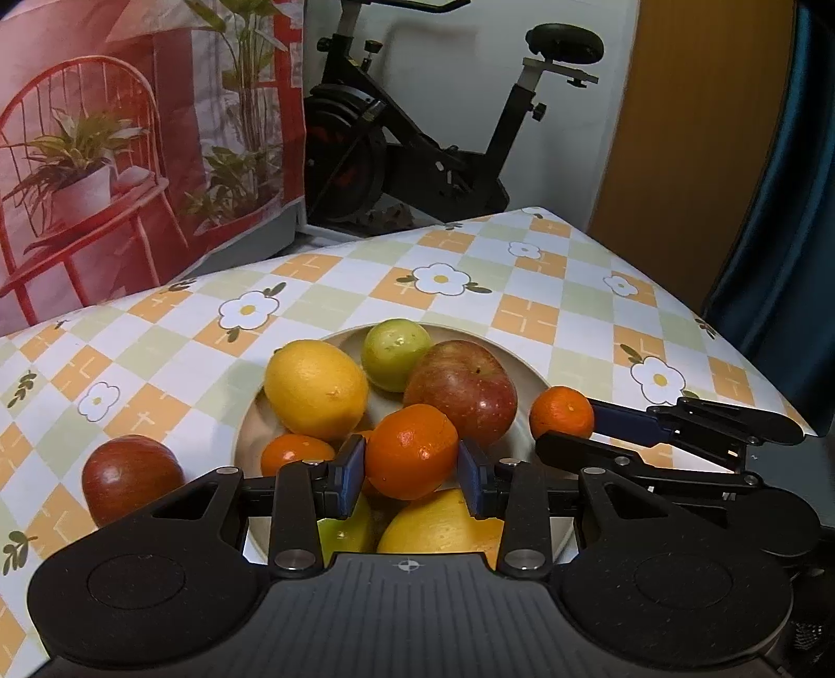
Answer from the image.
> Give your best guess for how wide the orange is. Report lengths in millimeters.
39 mm
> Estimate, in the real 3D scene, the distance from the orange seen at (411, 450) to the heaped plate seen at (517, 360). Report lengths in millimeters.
141 mm
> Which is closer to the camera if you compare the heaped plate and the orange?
the orange
